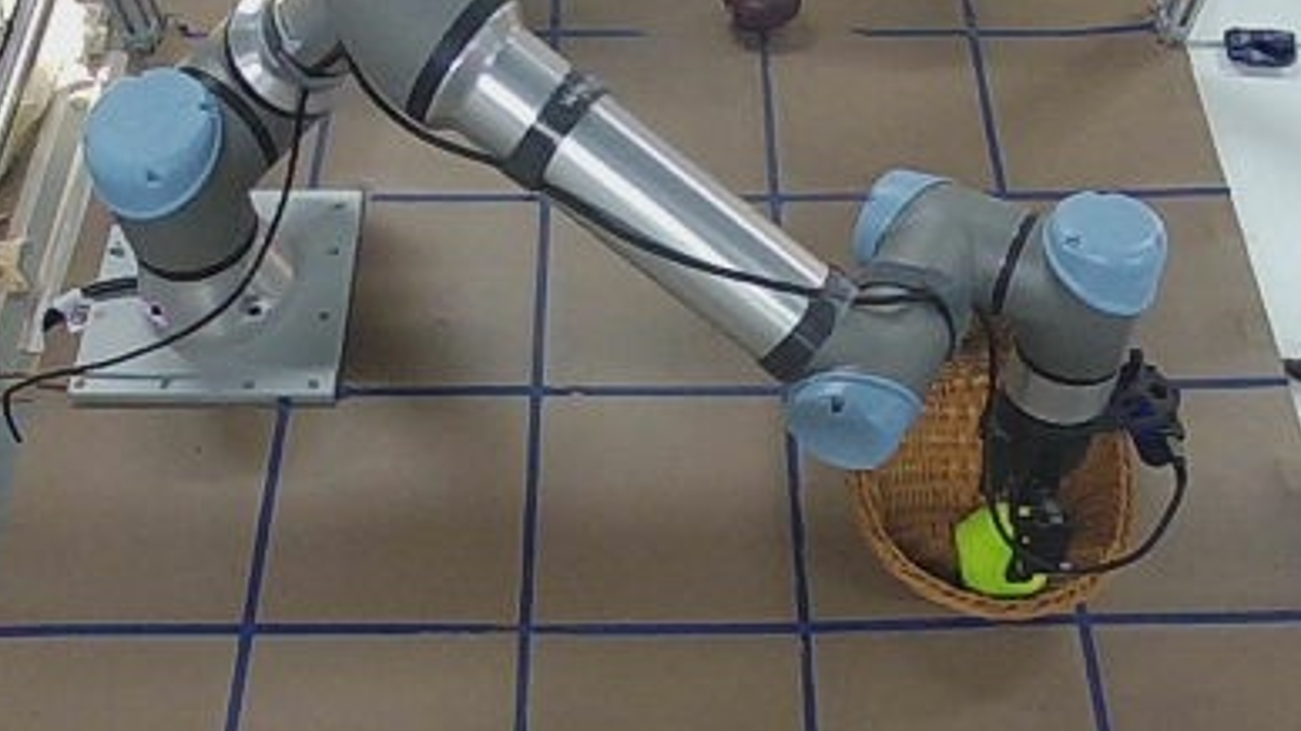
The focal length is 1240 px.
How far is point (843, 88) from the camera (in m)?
1.38
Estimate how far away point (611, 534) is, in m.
1.11
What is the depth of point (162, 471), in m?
1.14
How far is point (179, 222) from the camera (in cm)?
105.8
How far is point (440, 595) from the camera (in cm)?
108.2
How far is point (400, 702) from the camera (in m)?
1.03
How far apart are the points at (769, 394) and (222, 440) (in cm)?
51.6
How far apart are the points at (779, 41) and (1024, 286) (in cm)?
71.9
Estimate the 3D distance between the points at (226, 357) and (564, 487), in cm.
35.6
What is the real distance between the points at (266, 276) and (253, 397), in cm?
11.5
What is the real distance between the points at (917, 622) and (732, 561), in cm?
16.7
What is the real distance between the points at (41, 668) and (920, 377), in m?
0.78
